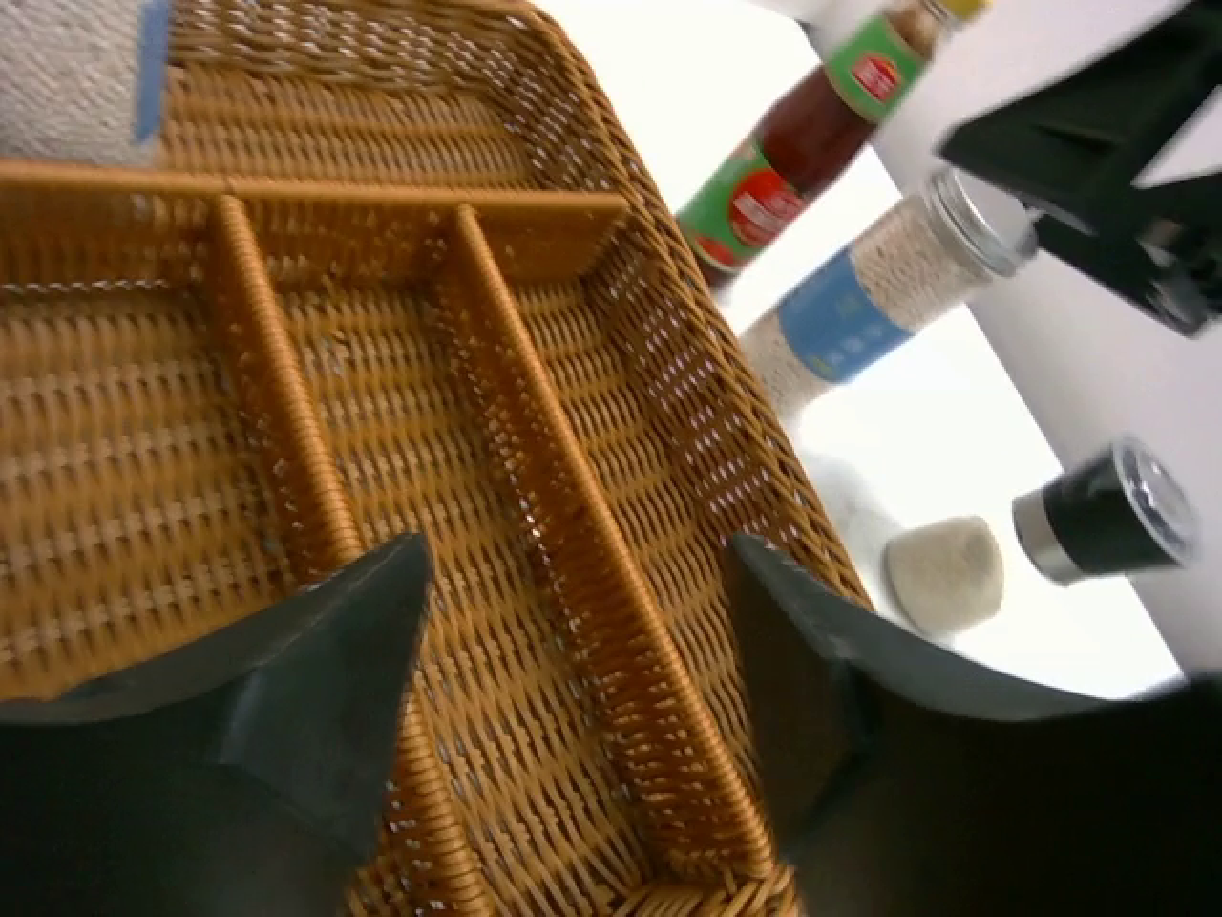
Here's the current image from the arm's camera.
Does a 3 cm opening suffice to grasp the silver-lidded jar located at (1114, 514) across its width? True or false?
false
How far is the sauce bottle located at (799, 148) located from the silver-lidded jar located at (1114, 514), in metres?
about 0.222 m
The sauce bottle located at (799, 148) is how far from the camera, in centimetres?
about 36.1 cm
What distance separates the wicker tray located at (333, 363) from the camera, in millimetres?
about 279 mm
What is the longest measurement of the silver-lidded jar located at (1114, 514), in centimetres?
about 7.1 cm
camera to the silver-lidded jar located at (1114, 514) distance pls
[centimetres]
about 32.4 cm
